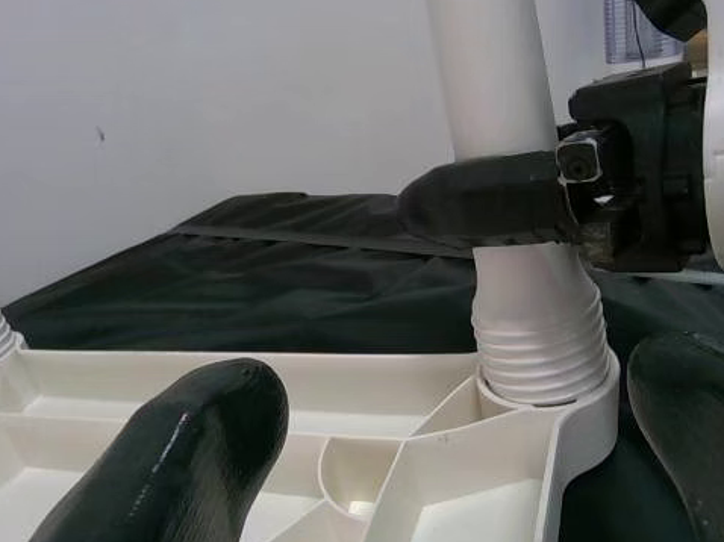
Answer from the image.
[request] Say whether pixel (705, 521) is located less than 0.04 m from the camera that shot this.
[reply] No
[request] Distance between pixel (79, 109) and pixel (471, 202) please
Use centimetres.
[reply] Close to 46.2 cm.
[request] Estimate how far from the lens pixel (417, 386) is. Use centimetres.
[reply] Looks like 26.8 cm.
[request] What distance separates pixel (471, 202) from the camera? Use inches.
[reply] About 8.1 in from the camera.
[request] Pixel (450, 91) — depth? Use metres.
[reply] 0.220 m, roughly.
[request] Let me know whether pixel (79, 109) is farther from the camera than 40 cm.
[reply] Yes
